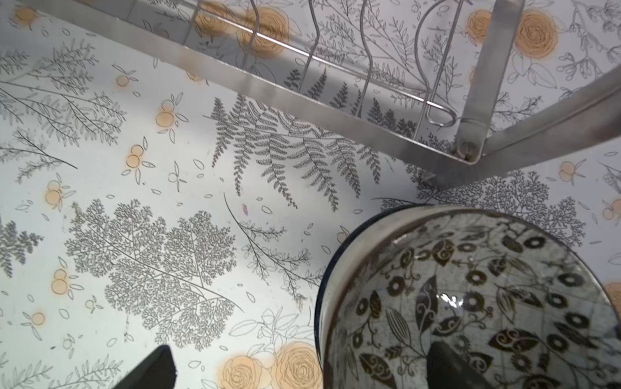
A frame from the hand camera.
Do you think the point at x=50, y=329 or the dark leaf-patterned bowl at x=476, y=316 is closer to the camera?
dark leaf-patterned bowl at x=476, y=316
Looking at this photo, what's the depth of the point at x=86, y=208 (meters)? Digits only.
0.191
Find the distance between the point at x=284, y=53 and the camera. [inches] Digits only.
8.5
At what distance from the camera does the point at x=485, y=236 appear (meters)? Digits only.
0.126
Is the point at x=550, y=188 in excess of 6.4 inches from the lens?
yep
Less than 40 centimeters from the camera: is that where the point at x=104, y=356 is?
yep
